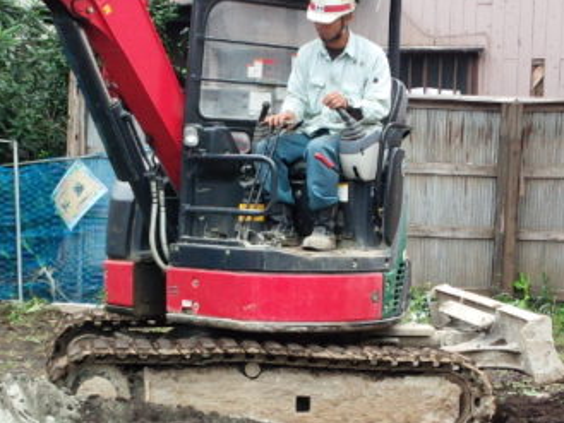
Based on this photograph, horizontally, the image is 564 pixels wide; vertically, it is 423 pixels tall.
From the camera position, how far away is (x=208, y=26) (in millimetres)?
7278

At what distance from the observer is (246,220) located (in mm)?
7235

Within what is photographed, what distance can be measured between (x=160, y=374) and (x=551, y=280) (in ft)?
17.5

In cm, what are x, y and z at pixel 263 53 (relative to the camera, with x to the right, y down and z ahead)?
(-11, -87, 748)

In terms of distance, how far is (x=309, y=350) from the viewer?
7245 mm

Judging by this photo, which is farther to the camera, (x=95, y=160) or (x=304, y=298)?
(x=95, y=160)

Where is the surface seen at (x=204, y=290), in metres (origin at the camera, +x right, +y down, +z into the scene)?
(-0.41, 0.42, 7.15)

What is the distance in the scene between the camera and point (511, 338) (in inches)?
348

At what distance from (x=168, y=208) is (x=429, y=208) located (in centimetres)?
475

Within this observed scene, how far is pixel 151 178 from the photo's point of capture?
7.48 metres

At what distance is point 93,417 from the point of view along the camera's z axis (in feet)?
21.0

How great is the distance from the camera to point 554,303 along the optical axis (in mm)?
11685

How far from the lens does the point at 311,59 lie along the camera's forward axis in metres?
7.14

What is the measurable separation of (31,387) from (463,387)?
2.40 m

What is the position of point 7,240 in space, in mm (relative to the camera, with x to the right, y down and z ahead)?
(-2541, 269, 12337)

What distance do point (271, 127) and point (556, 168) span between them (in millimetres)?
5067

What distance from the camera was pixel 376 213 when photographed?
24.1 ft

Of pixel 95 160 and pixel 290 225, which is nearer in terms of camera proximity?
pixel 290 225

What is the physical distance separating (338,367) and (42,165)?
18.4 ft

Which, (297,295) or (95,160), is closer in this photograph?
(297,295)

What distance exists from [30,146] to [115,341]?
8112 mm
